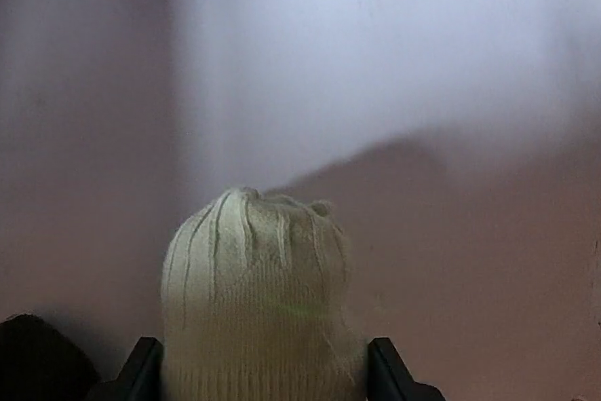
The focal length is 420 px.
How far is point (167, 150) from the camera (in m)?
0.141
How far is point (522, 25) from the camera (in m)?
0.161
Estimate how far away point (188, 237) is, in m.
0.093
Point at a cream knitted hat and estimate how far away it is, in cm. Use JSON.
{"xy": [260, 326], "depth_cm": 8.7}
